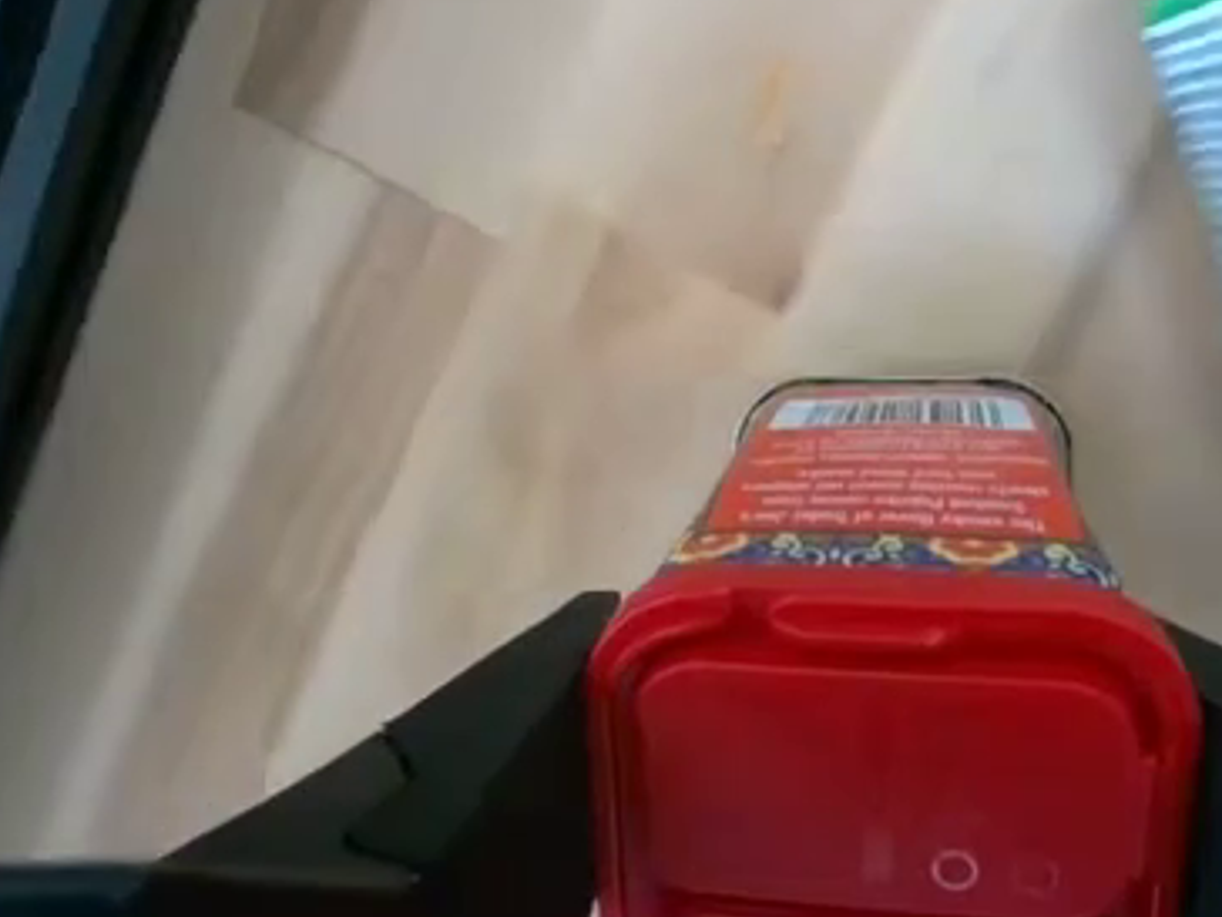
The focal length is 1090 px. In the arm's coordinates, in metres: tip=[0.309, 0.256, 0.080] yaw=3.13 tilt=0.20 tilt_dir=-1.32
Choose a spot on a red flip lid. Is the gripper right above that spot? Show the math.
Red flip lid: at (891, 676)
Going straight down, the gripper lands at: (858, 642)
Offset right in the picture ≈ 0.001 m
Offset up in the picture ≈ 0.007 m (as if seen from straight overhead; perspective puts the point's pixel below the landing spot)
Picture right, in the arm's axes = (cos(yaw), sin(yaw)) = (cos(3.13), sin(3.13)) = (-1.000, 0.012)
Picture up, in the arm's axes = (-sin(yaw), cos(yaw)) = (-0.012, -1.000)
Move = offset right × picture right + offset up × picture up = 0.001 × (-1.000, 0.012) + 0.007 × (-0.012, -1.000) = (-0.001, -0.007) m
Goal = tip + move = (0.309, 0.256) + (-0.001, -0.007) = (0.308, 0.249) m
Distance to move = √((-0.001)² + (-0.007)²) = 0.007 m
Lined up (within 0.02 m)? 0.007 < 0.02, so yes
